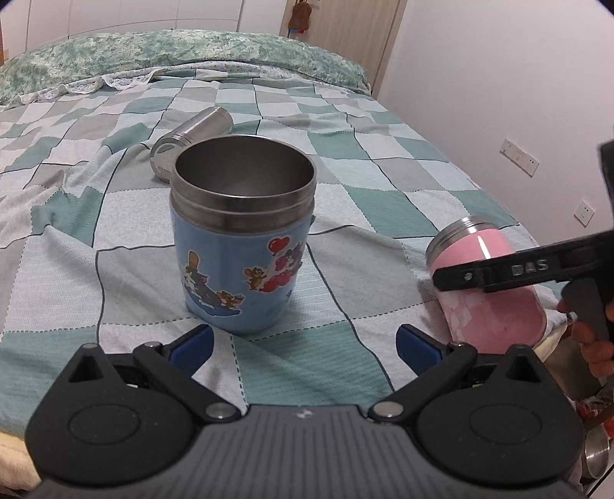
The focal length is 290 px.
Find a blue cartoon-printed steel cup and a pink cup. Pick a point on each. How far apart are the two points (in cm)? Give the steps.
Blue cartoon-printed steel cup: at (242, 246), depth ≈ 13.1 cm
Pink cup: at (492, 320), depth ≈ 16.2 cm
Offset across the image ≈ 16.5 cm
Depth offset = 16.2 - 13.1 = 3.1 cm
Straight-line distance = √(offset across the image² + depth offset²) = √(16.5² + 3.1²) = 16.8 cm
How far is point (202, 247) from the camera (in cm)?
13.3
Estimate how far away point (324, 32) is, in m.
1.65
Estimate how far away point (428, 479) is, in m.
0.04
